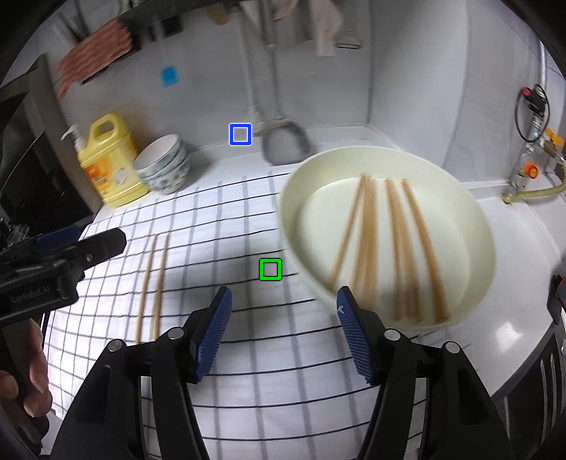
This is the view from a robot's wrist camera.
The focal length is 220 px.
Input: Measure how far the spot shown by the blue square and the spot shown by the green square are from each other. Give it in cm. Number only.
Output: 34
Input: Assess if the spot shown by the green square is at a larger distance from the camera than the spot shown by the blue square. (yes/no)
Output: No
